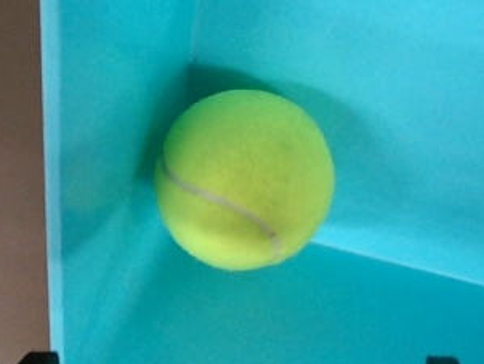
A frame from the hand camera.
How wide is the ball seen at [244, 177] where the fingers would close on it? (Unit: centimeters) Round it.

6 centimeters

